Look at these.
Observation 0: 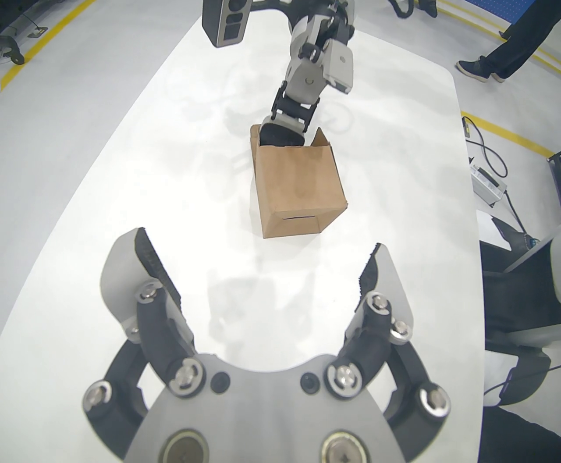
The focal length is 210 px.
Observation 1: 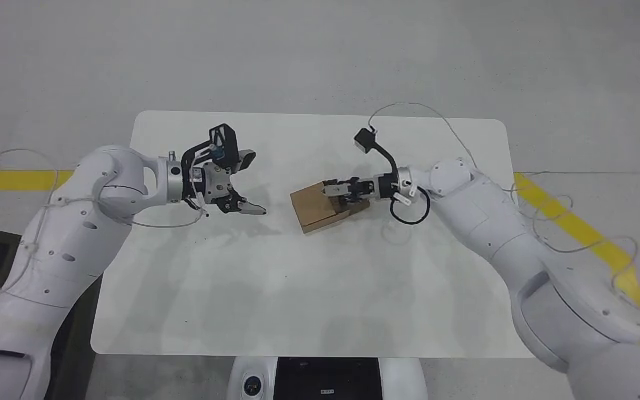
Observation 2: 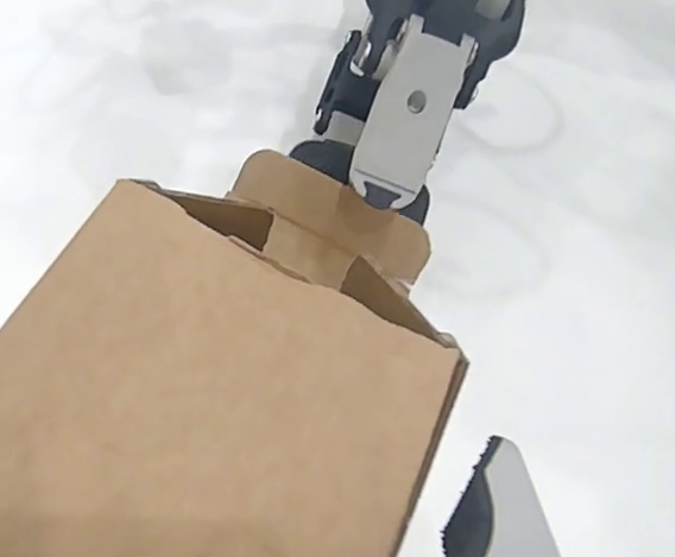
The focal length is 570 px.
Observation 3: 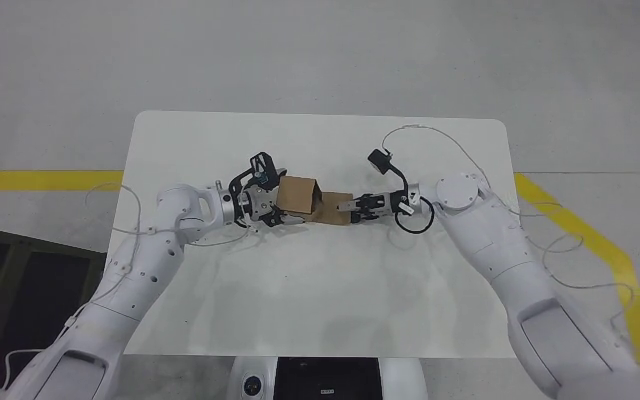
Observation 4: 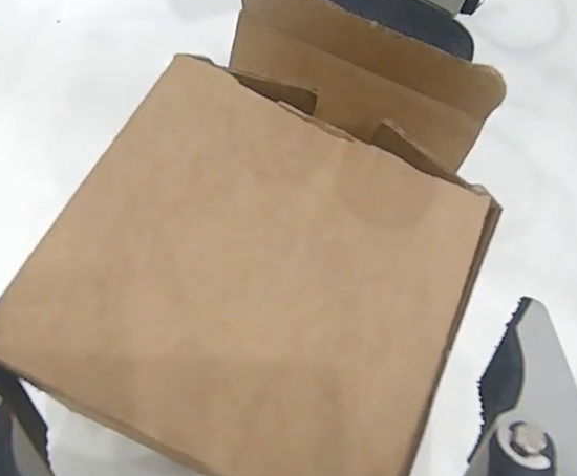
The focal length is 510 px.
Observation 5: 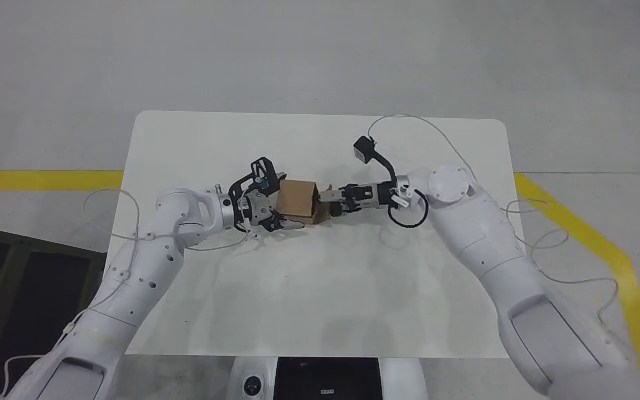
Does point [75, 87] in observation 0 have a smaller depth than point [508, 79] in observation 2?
no
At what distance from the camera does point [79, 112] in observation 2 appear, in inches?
9.5 inches
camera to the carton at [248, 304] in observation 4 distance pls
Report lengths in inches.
3.8 inches
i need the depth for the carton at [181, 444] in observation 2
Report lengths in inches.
3.5 inches
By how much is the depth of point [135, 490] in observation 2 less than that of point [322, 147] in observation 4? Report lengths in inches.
1.3 inches
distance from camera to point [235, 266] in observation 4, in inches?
3.9 inches
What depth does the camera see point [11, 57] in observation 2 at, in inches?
9.8 inches
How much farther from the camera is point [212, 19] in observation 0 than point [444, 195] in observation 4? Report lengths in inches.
2.5 inches
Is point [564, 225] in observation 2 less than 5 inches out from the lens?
no
